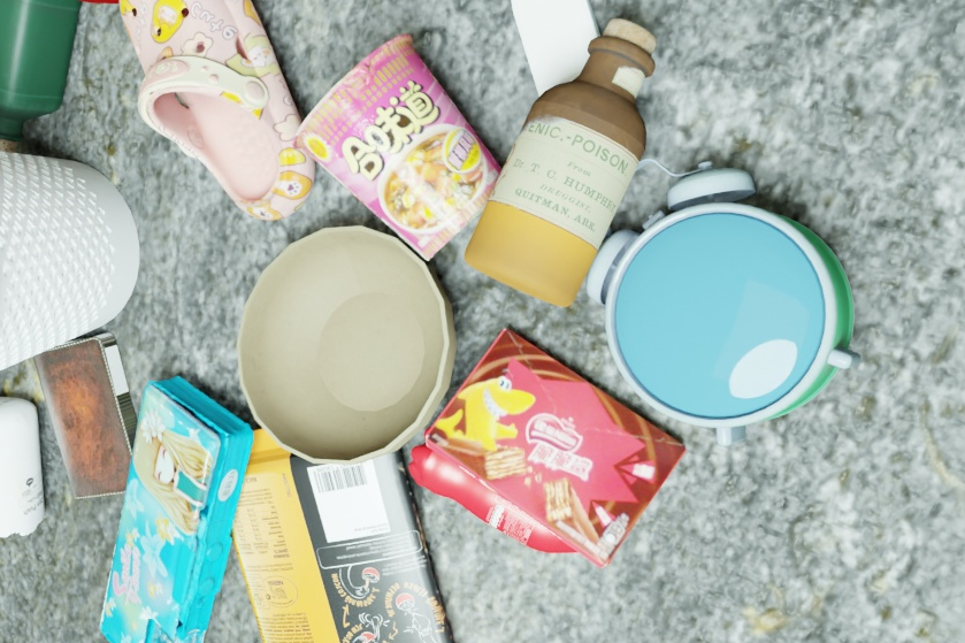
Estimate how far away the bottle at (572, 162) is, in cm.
59.0
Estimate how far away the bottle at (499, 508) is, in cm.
67.6
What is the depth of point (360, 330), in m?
0.661
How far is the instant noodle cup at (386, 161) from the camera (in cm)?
64.1
